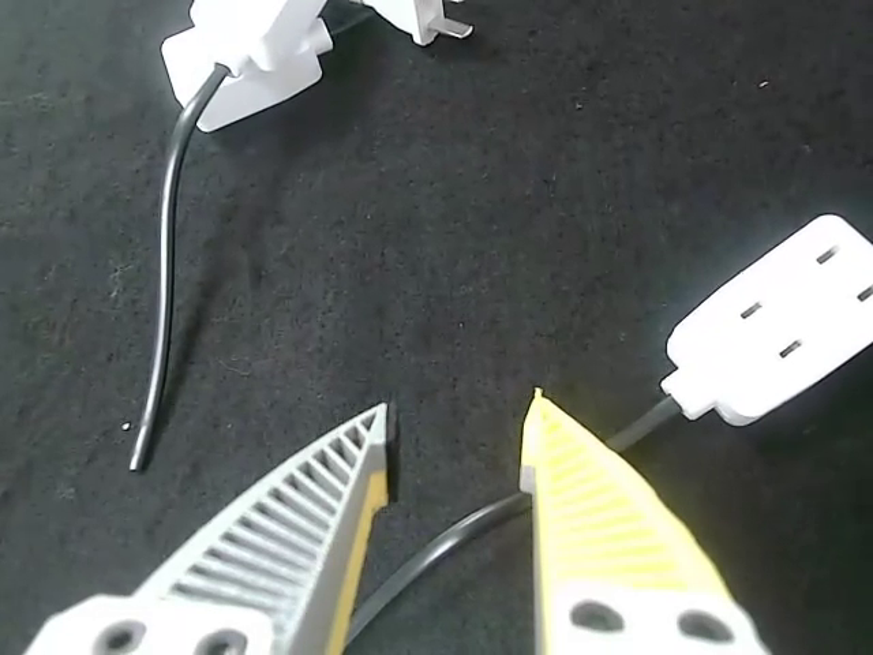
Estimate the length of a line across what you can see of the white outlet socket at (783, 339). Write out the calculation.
True size ≈ 2.7 cm
Edges: (736, 274), (815, 382)
Size in the image = √((815 - 736)² + (382 - 274)²) = 134 px
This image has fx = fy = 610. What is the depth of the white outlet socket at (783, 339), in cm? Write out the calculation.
Distance = focal length × true size / size in the image = 610 × 2.7 / 134 = 12.3 cm
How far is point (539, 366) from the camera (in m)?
0.153
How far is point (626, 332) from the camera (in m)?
0.150
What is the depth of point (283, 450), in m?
0.161
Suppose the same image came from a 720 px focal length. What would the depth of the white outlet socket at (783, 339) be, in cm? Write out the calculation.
Distance = focal length × true size / size in the image = 720 × 2.7 / 134 = 14.5 cm
